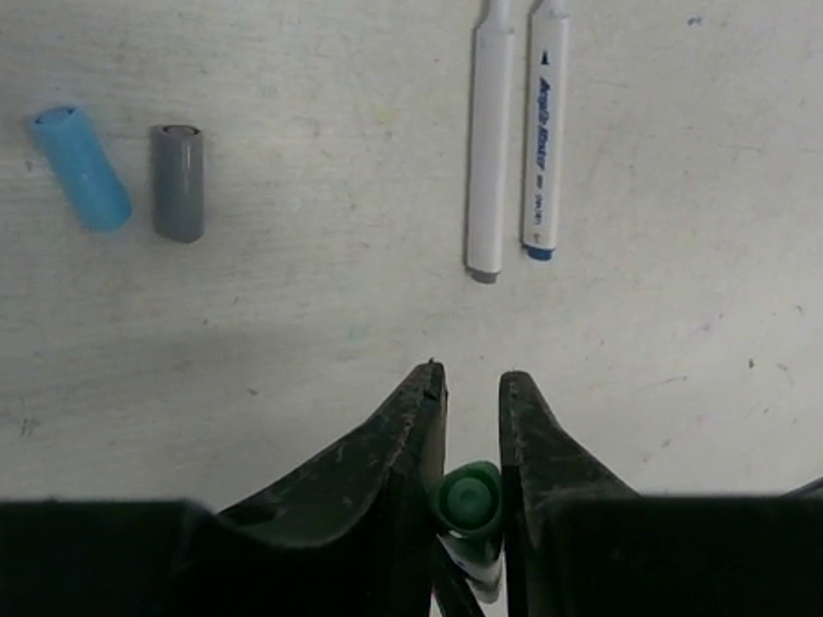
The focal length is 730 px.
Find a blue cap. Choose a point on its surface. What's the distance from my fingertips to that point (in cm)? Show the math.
Where the fingertips would meet: at (474, 384), depth ≈ 14.9 cm
Blue cap: at (65, 135), depth ≈ 17.3 cm
Ahead = object depth − fingertip depth = 17.3 − 14.9 = 2.4 cm
Right of the fingertips ≈ -10.0 cm
Down from the fingertips ≈ -5.7 cm
Straight-line distance = √(ahead² + right² + down²) = √(2.4² + (-10.0)² + (-5.7)²) = 11.8 cm
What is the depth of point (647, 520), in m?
0.03
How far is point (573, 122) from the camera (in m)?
0.27
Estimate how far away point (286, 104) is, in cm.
20.9
